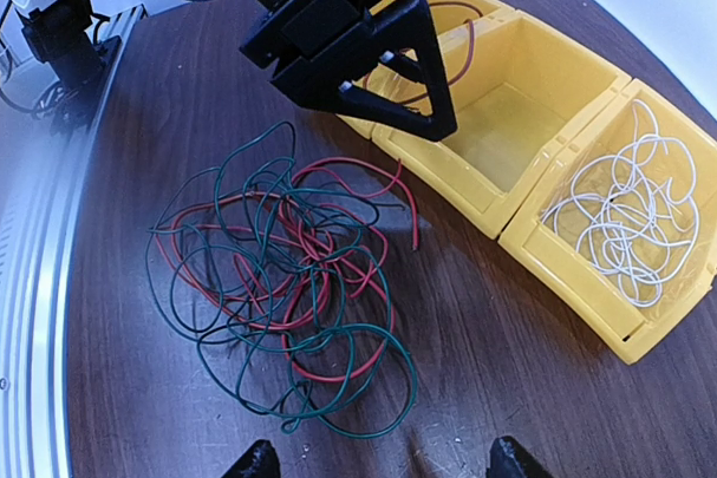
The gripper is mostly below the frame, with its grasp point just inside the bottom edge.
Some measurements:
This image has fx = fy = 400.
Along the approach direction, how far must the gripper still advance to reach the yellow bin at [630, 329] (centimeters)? 10.5
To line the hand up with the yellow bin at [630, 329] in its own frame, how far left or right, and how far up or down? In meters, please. 0.148 right and 0.040 down
